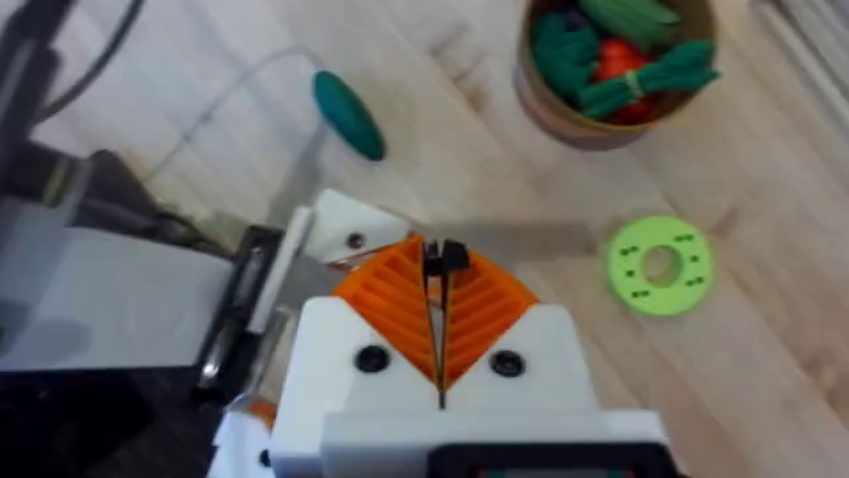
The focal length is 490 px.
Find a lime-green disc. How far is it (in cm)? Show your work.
Pixel: (655, 298)
Edges: (606, 266), (711, 266)
Apparent span = 711 - 606 = 105 px
True span ≈ 9.0 cm
Distance = focal length · true span / apparent span = 490 · 9.0 / 105 = 42.0 cm
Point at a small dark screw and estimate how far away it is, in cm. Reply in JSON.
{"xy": [506, 360], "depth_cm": 14.2}
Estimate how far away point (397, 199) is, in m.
0.447
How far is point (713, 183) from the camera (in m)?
0.441
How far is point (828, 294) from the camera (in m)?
0.439
